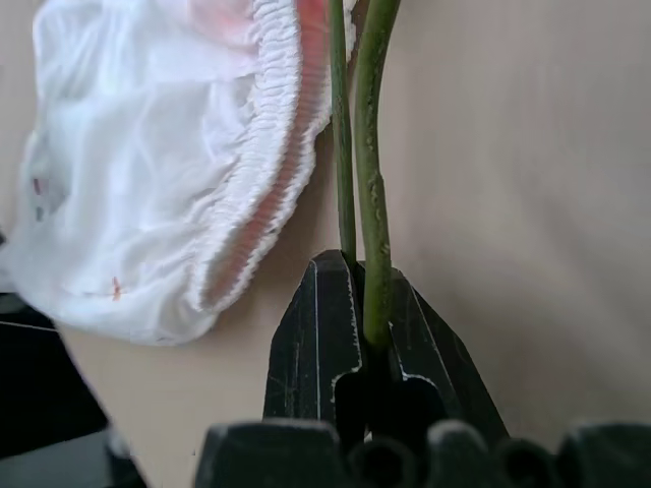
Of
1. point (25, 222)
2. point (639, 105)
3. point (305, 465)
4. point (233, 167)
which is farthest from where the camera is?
point (25, 222)

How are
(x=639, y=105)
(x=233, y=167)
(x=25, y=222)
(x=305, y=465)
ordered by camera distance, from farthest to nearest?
(x=25, y=222), (x=233, y=167), (x=639, y=105), (x=305, y=465)

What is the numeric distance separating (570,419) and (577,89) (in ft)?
0.258

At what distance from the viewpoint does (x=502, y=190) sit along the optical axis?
0.106 meters

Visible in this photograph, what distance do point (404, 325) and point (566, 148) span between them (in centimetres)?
6.8

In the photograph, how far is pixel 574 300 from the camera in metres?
0.094

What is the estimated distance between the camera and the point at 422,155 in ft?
0.397

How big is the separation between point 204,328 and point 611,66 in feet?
0.498

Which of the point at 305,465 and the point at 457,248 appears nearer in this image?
the point at 305,465

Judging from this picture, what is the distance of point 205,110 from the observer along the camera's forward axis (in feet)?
0.578

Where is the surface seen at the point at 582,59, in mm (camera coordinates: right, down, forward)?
(64, -45, 97)

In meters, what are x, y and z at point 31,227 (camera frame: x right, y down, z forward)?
(-0.261, -0.014, 0.359)

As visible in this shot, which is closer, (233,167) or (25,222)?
(233,167)

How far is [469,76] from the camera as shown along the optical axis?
0.373 ft

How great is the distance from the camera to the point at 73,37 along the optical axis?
11.37 inches

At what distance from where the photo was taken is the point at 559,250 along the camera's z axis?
9.6 centimetres

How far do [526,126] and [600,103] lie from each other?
16 millimetres

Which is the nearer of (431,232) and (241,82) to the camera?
(431,232)

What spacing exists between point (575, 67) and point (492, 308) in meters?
0.063

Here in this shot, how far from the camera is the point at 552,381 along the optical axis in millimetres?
95

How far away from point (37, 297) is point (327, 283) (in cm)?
33.0

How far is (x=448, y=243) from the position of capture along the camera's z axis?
11.3cm

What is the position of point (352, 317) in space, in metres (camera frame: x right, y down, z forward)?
(0.005, 0.012, 0.065)
